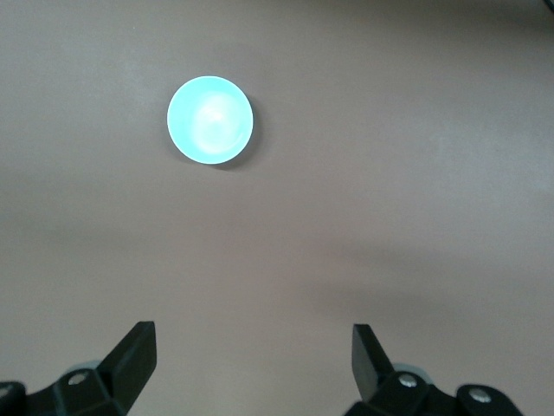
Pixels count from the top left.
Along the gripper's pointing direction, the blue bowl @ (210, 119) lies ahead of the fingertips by 35.8 centimeters.
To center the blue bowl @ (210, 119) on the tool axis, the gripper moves 8.8 centimeters to the left and 15.4 centimeters up.
